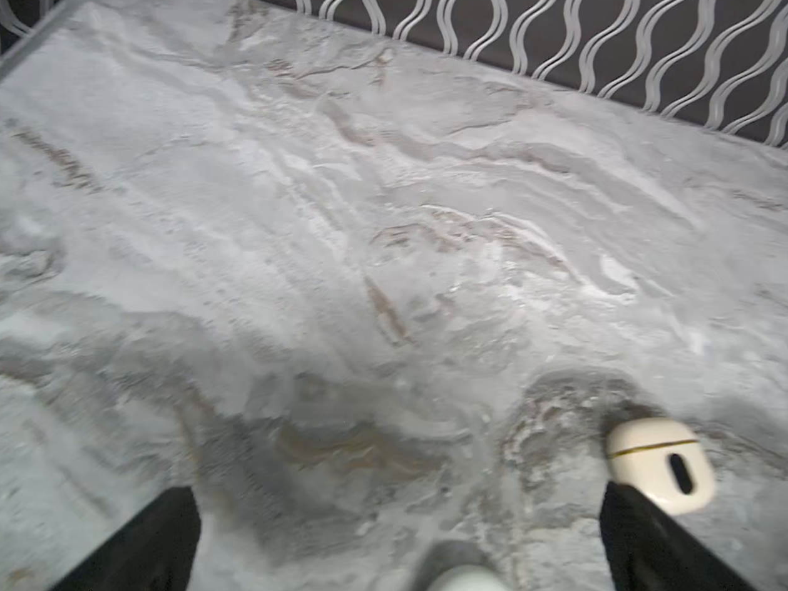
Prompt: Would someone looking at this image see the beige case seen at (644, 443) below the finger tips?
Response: no

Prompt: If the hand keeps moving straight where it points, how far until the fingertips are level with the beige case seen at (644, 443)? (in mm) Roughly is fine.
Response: around 101 mm

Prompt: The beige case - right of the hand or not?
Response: yes

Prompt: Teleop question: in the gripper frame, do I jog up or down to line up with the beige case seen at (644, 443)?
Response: down

